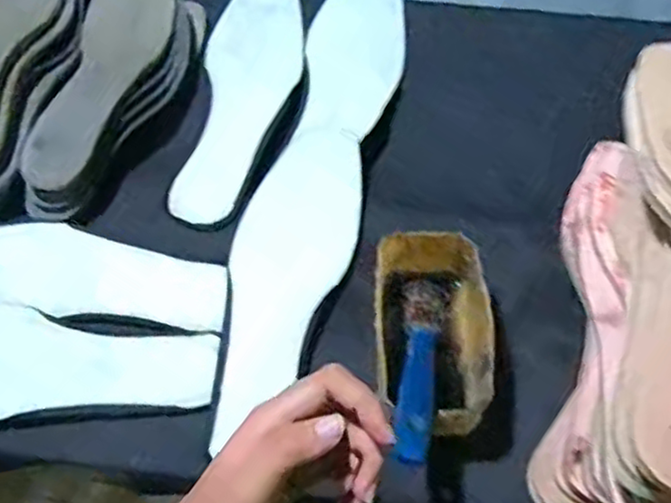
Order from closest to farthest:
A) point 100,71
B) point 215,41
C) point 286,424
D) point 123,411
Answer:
point 286,424 → point 123,411 → point 100,71 → point 215,41

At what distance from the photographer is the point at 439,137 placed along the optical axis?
0.623 metres

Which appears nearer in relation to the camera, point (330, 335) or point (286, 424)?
point (286, 424)

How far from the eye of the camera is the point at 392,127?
24.36 inches

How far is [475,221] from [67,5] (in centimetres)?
40.4

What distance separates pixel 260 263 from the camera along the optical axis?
1.725 feet

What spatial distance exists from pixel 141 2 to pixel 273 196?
0.226 meters

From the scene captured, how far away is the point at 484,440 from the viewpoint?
47.6 centimetres

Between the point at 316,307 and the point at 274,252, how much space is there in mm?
54

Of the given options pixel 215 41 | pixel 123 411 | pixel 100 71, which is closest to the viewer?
pixel 123 411

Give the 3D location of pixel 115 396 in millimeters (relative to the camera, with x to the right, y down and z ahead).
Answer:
(-159, 105, 500)

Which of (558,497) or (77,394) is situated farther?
(77,394)

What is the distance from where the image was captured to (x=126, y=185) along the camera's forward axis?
57.0 cm

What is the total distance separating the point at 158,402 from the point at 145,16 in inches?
13.29

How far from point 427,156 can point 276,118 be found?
5.36 inches

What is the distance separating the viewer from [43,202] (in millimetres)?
551

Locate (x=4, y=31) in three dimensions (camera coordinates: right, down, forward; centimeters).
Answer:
(-27.5, -18.3, 57.5)

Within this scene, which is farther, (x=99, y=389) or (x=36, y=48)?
(x=36, y=48)

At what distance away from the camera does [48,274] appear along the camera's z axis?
1.751 feet

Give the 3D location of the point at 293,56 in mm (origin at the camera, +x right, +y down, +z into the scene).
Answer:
(-37, -175, 621)

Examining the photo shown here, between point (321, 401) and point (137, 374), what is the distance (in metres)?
0.235

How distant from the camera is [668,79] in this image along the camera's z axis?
38.2 cm

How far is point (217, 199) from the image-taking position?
568mm
